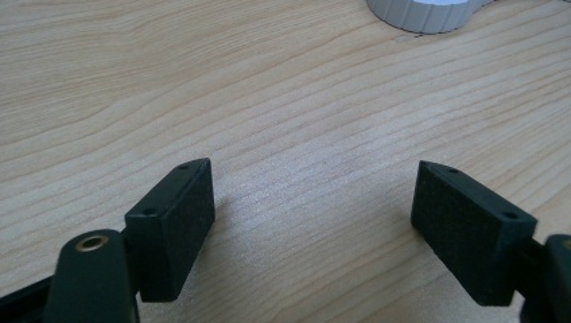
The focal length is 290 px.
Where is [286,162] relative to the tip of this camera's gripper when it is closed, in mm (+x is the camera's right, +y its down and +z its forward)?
(-10, -6, 3)

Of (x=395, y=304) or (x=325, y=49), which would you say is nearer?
(x=395, y=304)

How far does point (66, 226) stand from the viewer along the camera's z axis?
10.2 cm

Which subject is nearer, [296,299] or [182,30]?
[296,299]

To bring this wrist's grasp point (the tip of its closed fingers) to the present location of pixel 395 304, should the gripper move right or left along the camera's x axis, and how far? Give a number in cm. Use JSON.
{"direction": "right", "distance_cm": 2.4}

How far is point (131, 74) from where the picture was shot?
138 millimetres

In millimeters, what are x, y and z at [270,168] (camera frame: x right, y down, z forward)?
(-6, 3, 114)

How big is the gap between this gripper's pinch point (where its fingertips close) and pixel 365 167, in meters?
0.022

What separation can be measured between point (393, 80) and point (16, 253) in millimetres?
163

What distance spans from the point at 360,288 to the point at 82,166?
0.113 meters

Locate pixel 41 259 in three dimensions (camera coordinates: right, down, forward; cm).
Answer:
(-8.1, 3.3, 9.6)

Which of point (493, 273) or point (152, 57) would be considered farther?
point (152, 57)

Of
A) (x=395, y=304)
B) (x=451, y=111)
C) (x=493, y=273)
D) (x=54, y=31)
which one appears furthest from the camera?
(x=54, y=31)

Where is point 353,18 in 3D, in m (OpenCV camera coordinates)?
(0.038, -0.079, 0.161)

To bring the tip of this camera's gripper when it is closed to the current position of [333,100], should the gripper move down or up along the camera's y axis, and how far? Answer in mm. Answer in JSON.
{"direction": "up", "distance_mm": 34}

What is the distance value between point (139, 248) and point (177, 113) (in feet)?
0.259

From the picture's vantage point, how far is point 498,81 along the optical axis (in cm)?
13.9

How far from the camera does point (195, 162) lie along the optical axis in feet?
0.275

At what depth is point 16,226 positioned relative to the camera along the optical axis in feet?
0.334

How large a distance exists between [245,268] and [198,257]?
0.053 feet

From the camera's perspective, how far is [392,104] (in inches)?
5.16

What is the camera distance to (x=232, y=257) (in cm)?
9.8

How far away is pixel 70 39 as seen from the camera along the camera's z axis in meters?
0.149

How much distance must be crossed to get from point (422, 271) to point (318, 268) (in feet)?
0.113

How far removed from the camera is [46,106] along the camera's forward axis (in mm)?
128

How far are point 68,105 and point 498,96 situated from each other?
19.6cm

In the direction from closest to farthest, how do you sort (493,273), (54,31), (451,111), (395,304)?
(493,273), (395,304), (451,111), (54,31)
